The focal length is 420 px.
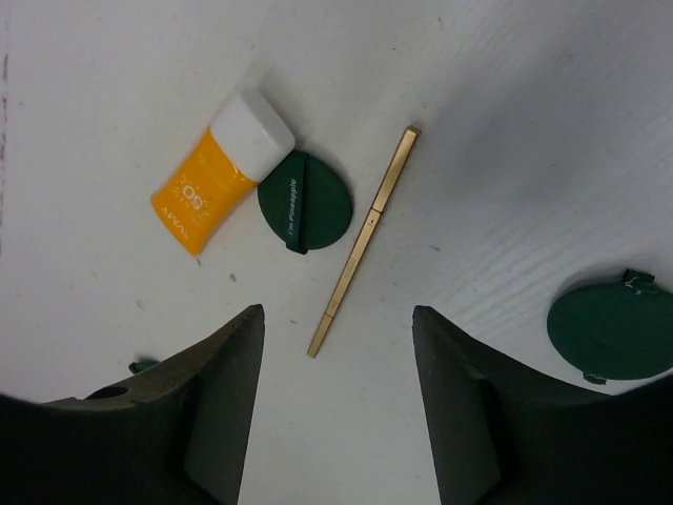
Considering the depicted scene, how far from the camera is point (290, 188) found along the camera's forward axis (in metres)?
0.199

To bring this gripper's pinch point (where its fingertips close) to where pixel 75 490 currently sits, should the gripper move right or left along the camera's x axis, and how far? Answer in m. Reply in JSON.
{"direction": "left", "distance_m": 0.030}

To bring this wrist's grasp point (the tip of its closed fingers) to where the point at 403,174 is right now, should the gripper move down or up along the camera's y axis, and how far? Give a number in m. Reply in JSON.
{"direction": "up", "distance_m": 0.059}

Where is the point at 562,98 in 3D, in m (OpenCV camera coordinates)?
(0.079, -0.056, 0.146)

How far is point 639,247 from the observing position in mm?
158

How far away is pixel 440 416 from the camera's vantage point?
11.0 cm

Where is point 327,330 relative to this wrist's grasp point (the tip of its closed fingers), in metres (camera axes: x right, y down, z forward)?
(-0.006, 0.022, 0.098)

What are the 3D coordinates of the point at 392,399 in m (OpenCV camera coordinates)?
(0.031, 0.087, 0.250)

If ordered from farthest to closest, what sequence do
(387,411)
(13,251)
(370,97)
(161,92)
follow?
1. (13,251)
2. (387,411)
3. (161,92)
4. (370,97)

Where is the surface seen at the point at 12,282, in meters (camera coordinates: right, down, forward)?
(-0.312, 0.026, 0.387)

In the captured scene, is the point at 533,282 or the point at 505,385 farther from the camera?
the point at 533,282

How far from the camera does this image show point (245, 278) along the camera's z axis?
25.4 cm

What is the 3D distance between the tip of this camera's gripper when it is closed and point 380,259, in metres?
0.067

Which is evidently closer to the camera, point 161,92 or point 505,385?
point 505,385

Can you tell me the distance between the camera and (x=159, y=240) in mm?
272

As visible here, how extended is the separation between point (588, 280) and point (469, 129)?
8.0 cm

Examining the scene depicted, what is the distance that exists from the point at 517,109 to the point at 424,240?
6.8 centimetres

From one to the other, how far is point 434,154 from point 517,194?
37 millimetres

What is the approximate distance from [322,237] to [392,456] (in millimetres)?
163

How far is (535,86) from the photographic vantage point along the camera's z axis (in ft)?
0.485

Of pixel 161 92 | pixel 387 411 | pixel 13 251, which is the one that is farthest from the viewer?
pixel 13 251

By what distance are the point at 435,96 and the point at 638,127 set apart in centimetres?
7.1

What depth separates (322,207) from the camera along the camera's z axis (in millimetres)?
200

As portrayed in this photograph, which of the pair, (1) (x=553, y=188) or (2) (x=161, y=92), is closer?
(1) (x=553, y=188)

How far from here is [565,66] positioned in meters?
0.141

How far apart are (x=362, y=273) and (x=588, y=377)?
11.7cm

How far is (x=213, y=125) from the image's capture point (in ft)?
0.631
